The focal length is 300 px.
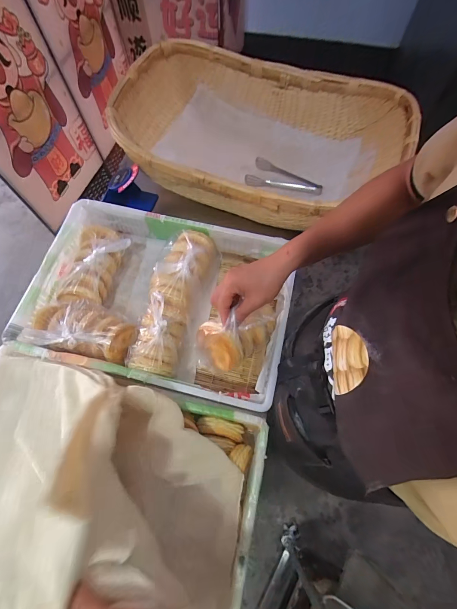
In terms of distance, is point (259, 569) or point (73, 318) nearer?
point (73, 318)

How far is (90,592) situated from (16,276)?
1.736 meters

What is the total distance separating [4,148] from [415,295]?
1.444 meters

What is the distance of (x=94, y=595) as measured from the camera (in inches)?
12.53

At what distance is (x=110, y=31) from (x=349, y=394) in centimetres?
194.9

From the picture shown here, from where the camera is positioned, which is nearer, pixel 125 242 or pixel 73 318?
pixel 73 318

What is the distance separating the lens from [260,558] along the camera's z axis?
4.247ft

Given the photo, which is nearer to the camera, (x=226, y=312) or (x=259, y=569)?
(x=226, y=312)

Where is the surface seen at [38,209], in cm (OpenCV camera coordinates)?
(-86.5, -43.0, 136.0)

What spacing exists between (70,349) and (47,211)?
103.7 centimetres

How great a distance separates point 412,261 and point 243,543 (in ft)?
1.746

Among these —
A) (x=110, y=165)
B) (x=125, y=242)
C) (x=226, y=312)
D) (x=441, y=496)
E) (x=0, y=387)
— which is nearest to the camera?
(x=441, y=496)

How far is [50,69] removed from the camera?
1.185 m

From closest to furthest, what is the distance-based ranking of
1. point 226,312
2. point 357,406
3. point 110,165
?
point 357,406
point 226,312
point 110,165

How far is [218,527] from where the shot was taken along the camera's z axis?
0.546 meters

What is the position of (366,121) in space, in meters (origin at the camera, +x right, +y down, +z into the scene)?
(0.412, -0.545, 0.894)

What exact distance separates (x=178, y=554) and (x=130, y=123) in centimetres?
103.4

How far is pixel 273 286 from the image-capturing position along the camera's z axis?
48.7cm

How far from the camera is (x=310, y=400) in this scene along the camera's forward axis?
1.513 feet

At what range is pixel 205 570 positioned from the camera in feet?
1.707

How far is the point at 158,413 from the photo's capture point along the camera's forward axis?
21.68 inches

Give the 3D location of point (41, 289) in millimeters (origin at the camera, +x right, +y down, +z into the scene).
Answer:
(-440, -36, 703)

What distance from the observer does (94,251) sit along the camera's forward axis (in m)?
0.742
